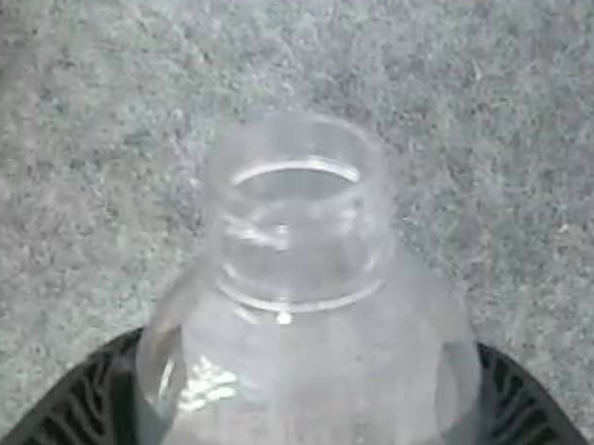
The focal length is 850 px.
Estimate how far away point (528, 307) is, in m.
0.216
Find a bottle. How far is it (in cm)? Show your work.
Position in the image: (307, 360)
Opposite edges: (139, 392), (477, 392)
Apparent size = 477 - 139 = 338 px
Real size ~ 4.7 cm
Depth = focal length * real size / apparent size = 850 * 4.7 / 338 = 11.8 cm
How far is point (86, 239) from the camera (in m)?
0.217
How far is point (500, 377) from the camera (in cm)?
12.1
